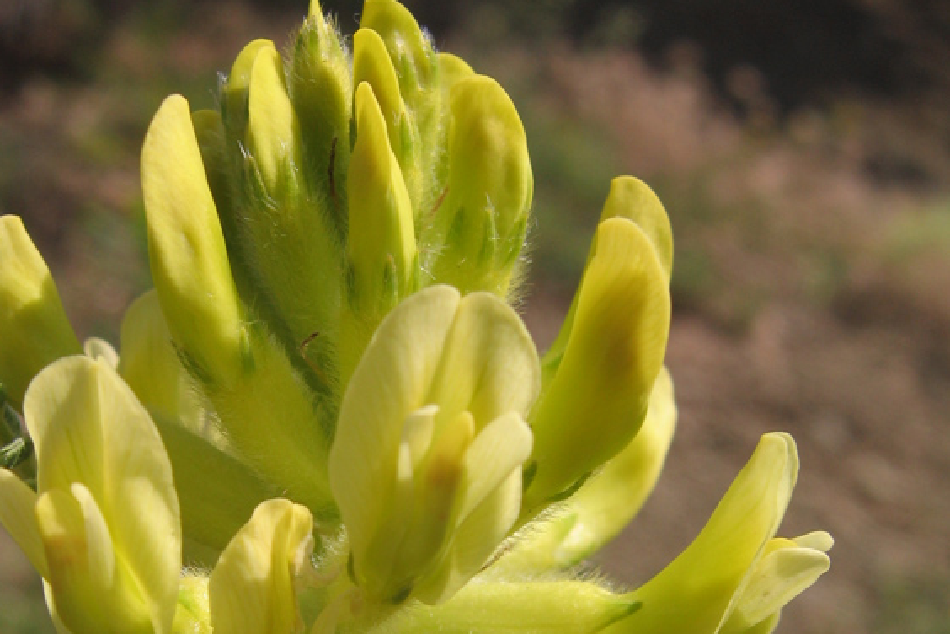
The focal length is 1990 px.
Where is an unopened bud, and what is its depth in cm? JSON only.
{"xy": [603, 363], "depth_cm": 12.4}
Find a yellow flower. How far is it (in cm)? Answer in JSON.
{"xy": [435, 442], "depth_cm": 11.9}
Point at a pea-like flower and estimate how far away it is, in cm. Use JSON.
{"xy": [95, 511], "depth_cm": 11.6}
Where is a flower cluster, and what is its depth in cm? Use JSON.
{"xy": [368, 498], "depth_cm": 11.9}
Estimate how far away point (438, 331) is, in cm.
11.6
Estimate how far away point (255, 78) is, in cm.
12.7
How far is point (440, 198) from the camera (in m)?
0.13
